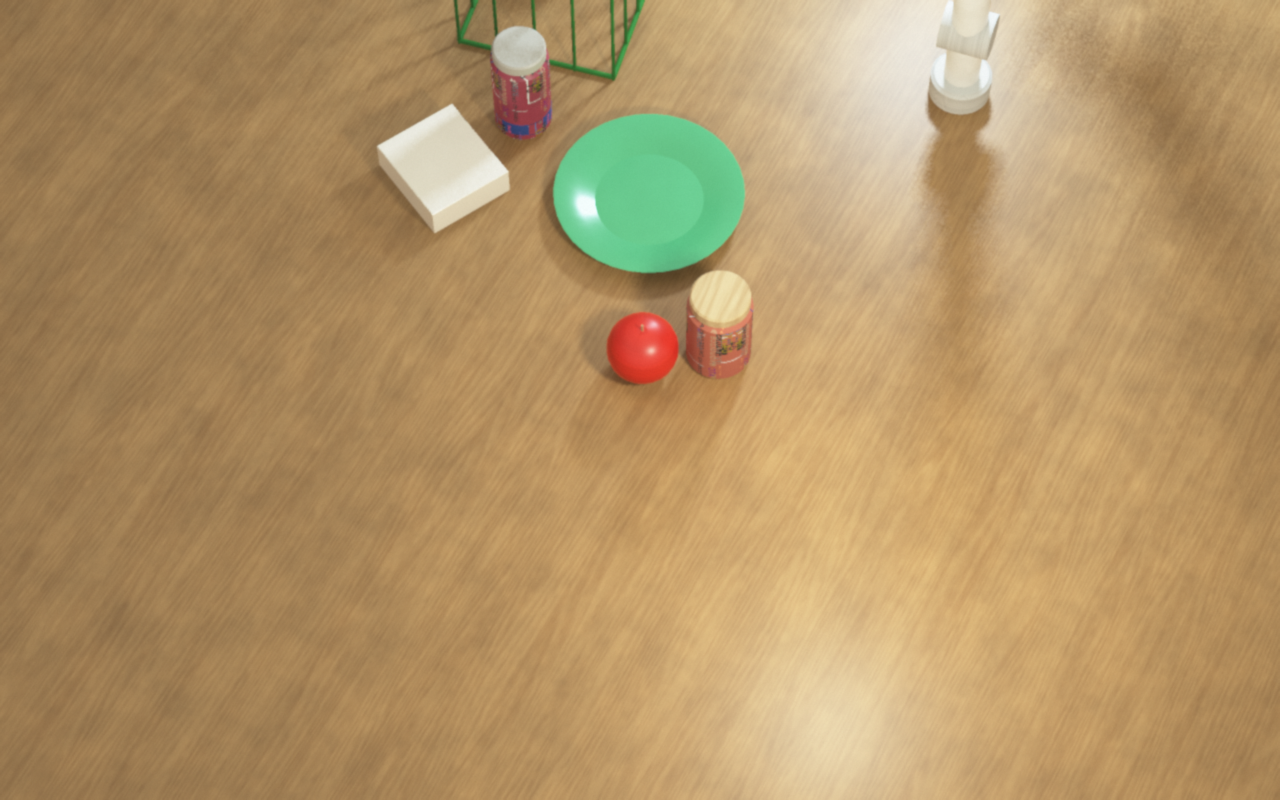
[INFO] Euclidean point [699, 328]–the plate seen at [649, 193]: 0.25 m
[INFO] the box seen at [443, 168] → the jar seen at [719, 324] length: 0.39 m
[INFO] lens-to-plate seen at [649, 193] distance: 3.18 m
